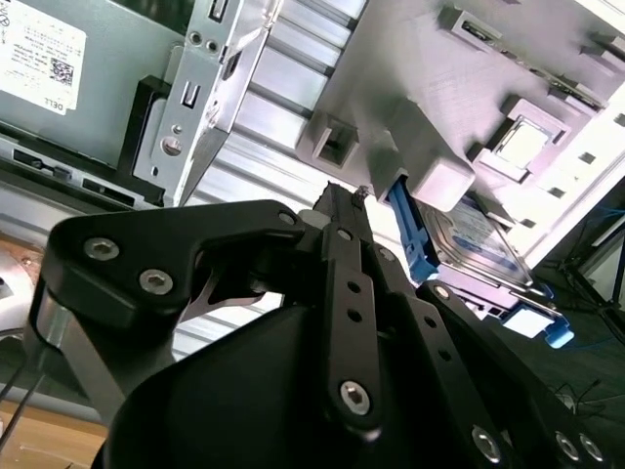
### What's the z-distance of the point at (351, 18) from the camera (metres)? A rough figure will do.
approximately 0.30 m

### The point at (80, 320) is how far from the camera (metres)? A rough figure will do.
approximately 0.07 m

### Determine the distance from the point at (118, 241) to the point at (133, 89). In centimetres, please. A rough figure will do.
approximately 13 cm

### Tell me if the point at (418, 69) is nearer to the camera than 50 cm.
yes

